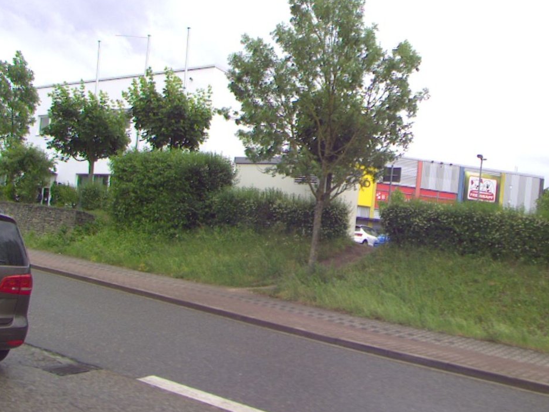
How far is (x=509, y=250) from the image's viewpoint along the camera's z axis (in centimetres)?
1463

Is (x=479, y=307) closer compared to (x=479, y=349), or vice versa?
(x=479, y=349)

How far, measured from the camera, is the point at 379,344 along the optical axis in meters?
9.47

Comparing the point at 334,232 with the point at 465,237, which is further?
the point at 334,232

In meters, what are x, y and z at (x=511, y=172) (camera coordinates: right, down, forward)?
(30.12, -4.21, 71.88)

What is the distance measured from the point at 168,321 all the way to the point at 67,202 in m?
16.9

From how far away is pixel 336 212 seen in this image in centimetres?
1788

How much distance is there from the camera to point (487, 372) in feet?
25.7

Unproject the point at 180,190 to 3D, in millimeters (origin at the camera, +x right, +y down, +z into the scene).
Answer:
(-3151, -451, 20390)

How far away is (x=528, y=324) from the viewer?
12.0 meters

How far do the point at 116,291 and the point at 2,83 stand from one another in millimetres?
21221

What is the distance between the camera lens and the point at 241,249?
18.6 m

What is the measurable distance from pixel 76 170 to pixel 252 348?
34.3 meters

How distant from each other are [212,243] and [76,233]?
6452 millimetres

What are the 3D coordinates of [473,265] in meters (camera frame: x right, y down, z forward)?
(5.19, 1.48, 14.64)

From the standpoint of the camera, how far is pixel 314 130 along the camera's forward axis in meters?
19.4

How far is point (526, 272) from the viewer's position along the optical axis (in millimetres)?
13922

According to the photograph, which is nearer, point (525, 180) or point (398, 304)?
point (398, 304)

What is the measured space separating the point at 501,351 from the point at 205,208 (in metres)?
12.7

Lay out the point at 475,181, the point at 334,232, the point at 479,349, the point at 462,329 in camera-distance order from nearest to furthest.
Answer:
the point at 479,349 < the point at 462,329 < the point at 334,232 < the point at 475,181

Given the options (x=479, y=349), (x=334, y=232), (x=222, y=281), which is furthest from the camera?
(x=334, y=232)

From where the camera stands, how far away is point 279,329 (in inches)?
411

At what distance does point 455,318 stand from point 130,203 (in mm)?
13322
